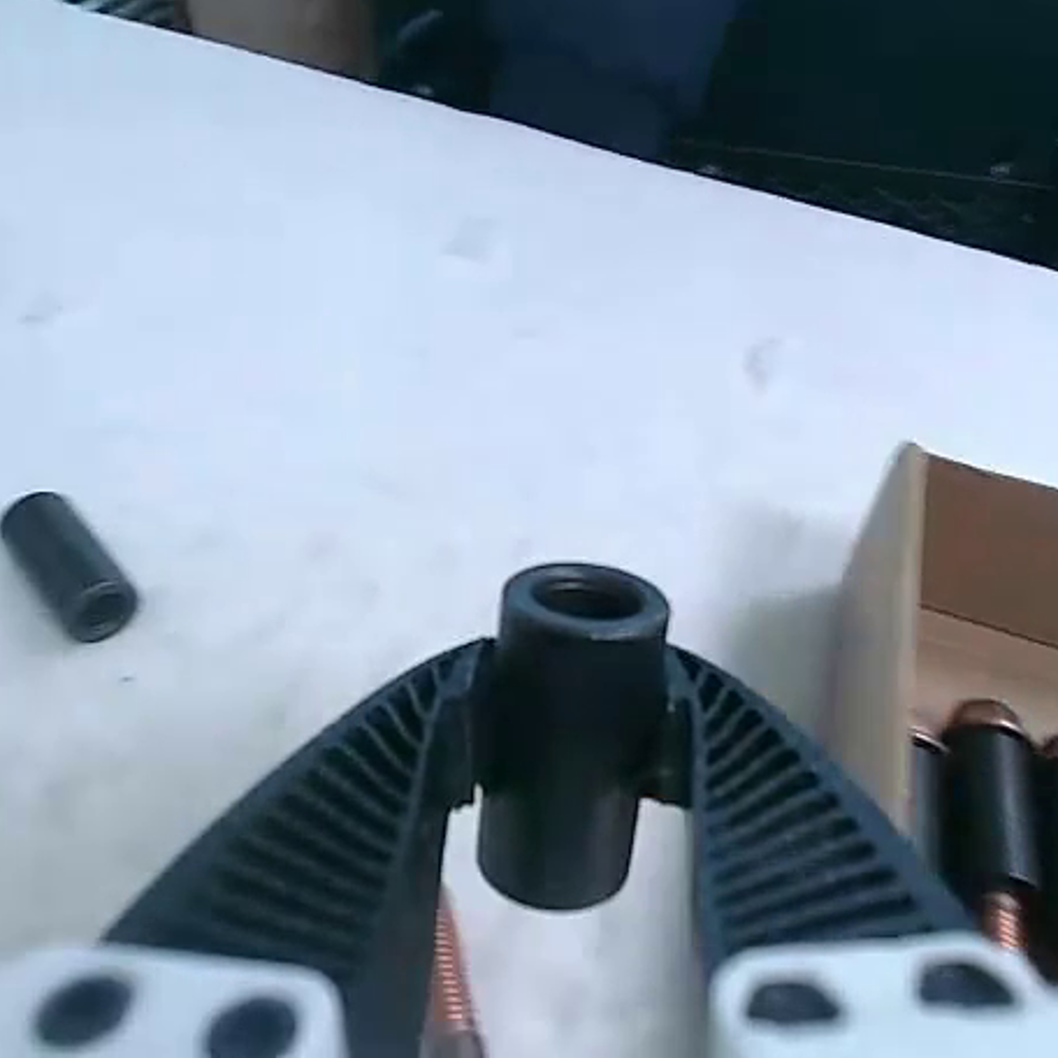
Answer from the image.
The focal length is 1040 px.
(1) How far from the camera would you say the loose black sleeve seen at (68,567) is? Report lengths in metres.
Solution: Looks like 0.239 metres.
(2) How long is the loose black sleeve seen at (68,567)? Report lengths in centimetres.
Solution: Roughly 4.1 centimetres at its longest.
